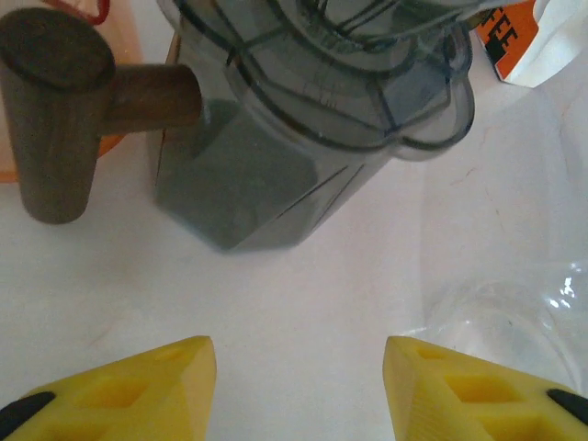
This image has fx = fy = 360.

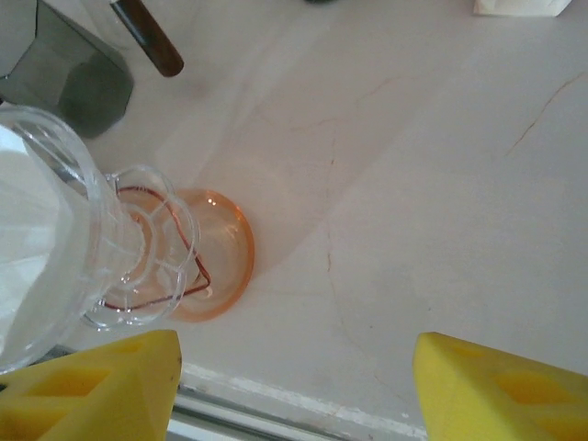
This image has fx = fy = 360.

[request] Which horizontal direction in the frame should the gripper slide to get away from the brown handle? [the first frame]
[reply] right
